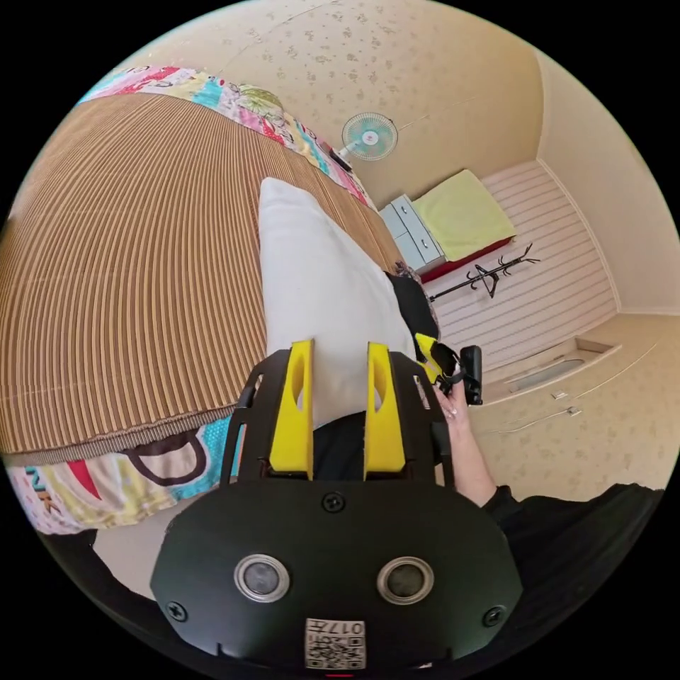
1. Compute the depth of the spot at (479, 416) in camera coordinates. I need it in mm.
1318 mm
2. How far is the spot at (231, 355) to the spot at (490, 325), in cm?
284.6 cm
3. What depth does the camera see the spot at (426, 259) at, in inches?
79.0 in
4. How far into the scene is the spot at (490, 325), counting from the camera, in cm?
215.9 cm
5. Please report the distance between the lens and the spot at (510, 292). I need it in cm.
192.3 cm
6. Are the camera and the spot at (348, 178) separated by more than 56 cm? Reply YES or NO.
YES
